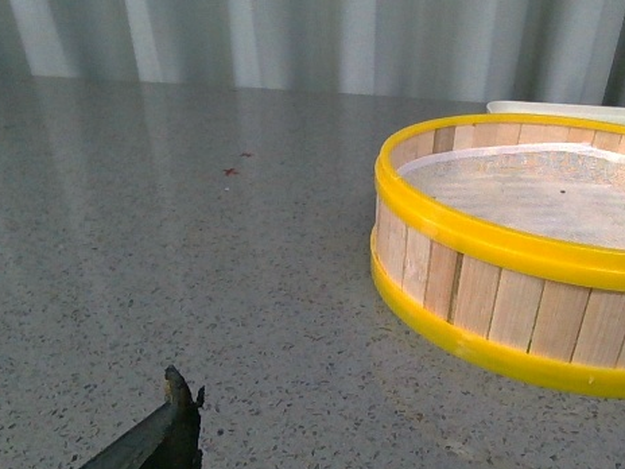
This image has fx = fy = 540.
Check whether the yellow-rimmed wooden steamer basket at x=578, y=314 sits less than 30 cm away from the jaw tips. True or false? true
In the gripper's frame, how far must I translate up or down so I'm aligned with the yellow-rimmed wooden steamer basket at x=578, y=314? down 4.3 cm
